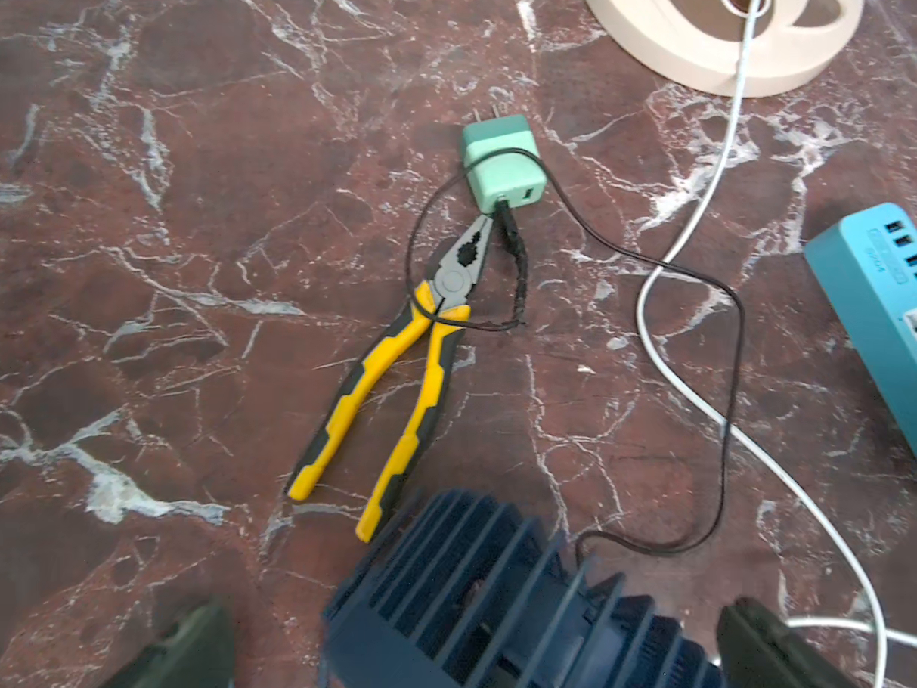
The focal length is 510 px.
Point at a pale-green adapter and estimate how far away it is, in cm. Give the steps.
Pixel: (500, 166)
Opposite edges: (466, 175), (537, 152)
Span in the image = √((537 − 466)² + (175 − 152)²) = 75 px
Physical span ≈ 4.4 cm
Distance from the camera = focal length × physical span / span in the image = 510 × 4.4 / 75 = 29.9 cm
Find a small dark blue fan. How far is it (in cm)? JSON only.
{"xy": [520, 649], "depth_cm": 13.6}
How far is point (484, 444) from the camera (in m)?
0.28
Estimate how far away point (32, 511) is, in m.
0.24
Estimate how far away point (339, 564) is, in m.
0.25
